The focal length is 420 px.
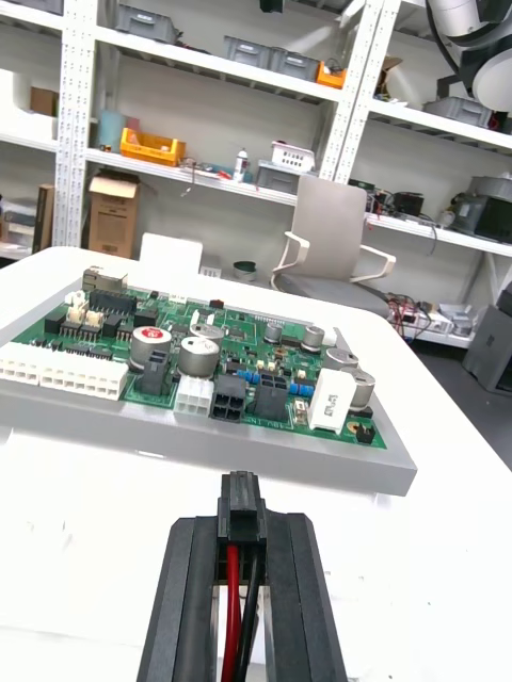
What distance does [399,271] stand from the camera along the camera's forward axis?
3.071 meters

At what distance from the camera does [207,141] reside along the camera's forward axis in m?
2.726

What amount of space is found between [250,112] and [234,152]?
26.3 centimetres

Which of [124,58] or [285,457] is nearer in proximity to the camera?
[285,457]

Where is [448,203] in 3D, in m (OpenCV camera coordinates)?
(1.395, -0.974, 2.959)

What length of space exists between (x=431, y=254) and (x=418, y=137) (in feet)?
2.614

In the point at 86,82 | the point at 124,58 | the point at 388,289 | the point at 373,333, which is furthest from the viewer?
the point at 388,289

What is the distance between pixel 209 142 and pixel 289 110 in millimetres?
553

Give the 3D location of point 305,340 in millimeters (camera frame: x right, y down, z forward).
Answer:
(34, 1, 266)

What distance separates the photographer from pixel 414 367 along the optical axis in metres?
0.700

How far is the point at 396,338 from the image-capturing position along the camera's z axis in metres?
0.820

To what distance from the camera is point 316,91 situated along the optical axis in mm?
2224

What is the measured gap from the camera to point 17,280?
0.652 metres

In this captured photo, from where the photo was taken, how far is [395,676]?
0.233 m

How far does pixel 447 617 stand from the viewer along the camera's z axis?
275 mm

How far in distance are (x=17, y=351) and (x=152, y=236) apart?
2.452 meters

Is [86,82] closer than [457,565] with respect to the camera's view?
No

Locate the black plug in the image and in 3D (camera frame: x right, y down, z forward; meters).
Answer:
(241,509), at (-0.003, 0.042, 0.102)
